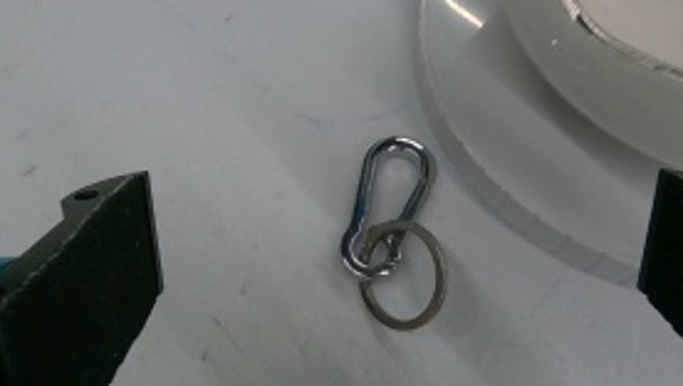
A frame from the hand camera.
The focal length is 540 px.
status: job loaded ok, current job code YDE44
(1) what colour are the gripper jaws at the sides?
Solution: black
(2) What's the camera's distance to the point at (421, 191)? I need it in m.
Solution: The photo places the point at (421, 191) at a depth of 0.168 meters.
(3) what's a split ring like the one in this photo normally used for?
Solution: holding keys together
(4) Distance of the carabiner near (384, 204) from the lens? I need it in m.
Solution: The carabiner near (384, 204) appears at a camera distance of 0.169 meters.
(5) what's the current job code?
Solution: the current job code is YDE44.
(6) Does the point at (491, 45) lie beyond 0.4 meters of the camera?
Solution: no
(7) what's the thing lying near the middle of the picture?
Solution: it's a metal carabiner clip with a ring attached to it.
